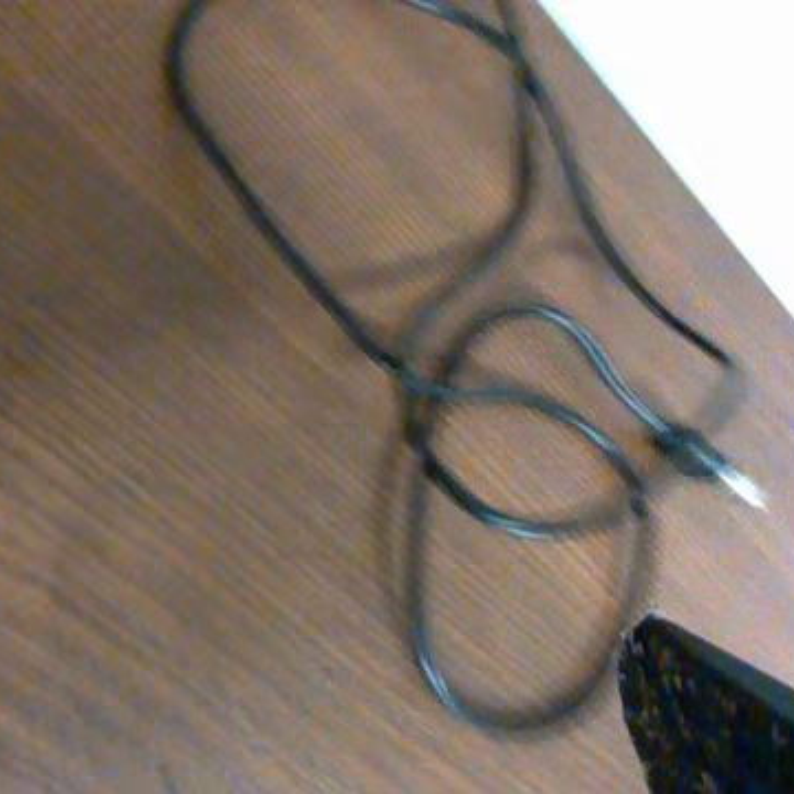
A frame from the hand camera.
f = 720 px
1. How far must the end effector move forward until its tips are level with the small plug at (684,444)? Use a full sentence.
Only counting the approach direction, the small plug at (684,444) is forward of the fingertip plane by 107 mm.
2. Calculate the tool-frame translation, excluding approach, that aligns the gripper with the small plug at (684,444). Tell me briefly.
Go 112 mm right and 30 mm down.
